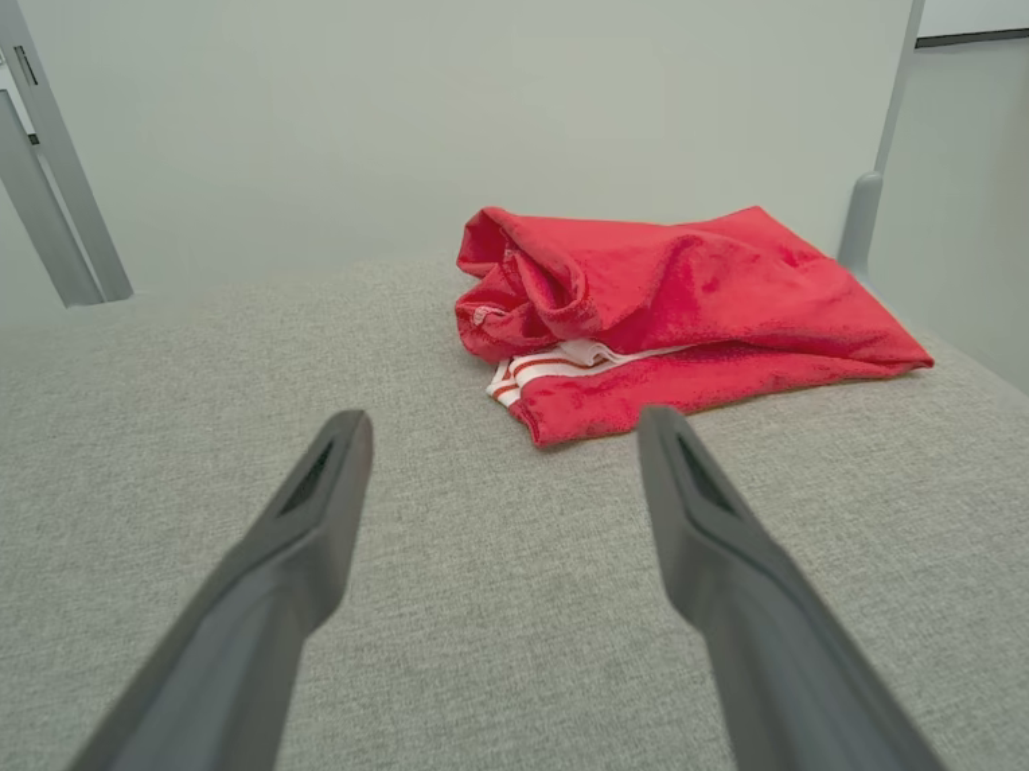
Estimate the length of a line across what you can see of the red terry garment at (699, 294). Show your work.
Physical size ≈ 20.4 cm
Edge pixels: (460, 336), (843, 269)
Size in the image = sqrt((843 - 460)^2 + (336 - 269)^2) = 389 px
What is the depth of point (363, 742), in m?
0.186
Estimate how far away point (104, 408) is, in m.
0.321
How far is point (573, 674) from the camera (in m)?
0.199
